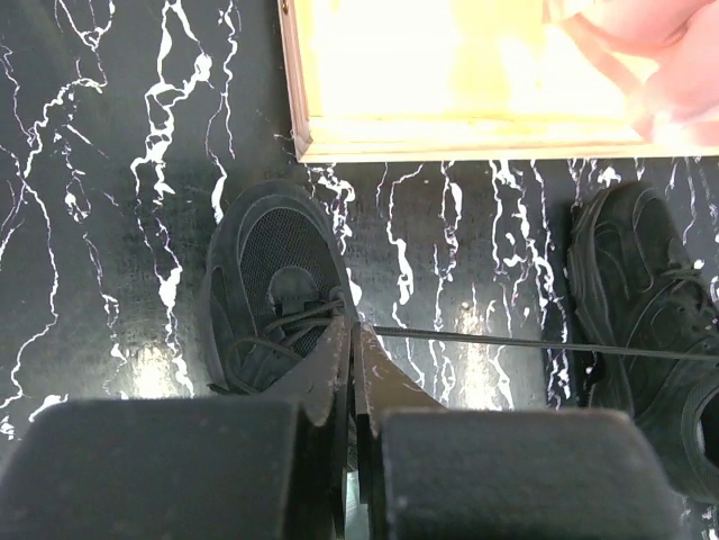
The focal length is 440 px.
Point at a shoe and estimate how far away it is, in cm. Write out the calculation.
Pixel: (640, 295)
Opposite edges: (625, 183), (674, 486)
Size in the image = √((674 − 625)² + (486 − 183)²) = 307 px
Real size ≈ 25.3 cm
Distance = focal length × real size ÷ size in the image = 440 × 25.3 ÷ 307 = 36.3 cm
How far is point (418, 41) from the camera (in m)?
0.376
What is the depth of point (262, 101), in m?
0.331
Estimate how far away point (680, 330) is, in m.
0.336
